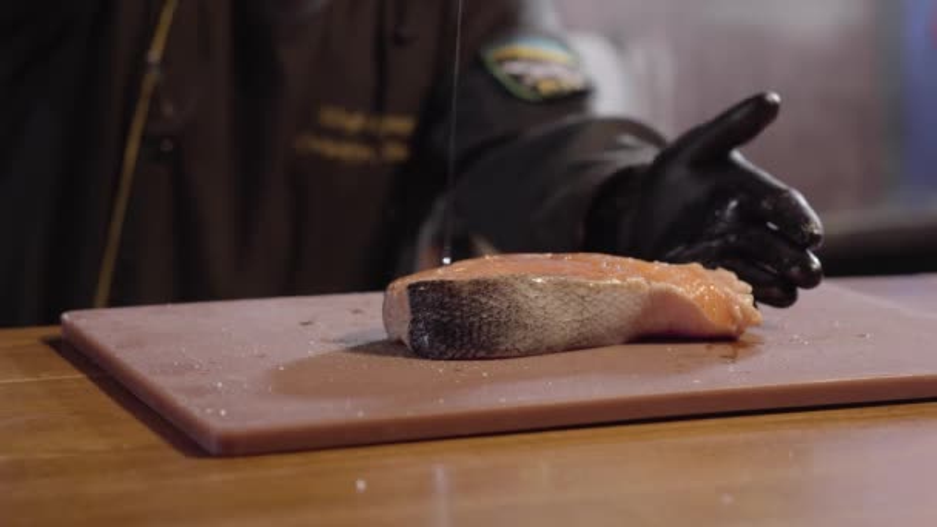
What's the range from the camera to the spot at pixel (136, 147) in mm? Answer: Approximately 1371 mm.
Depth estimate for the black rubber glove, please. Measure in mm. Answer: Maybe 1035 mm.
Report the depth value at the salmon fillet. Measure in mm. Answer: 879 mm or so.
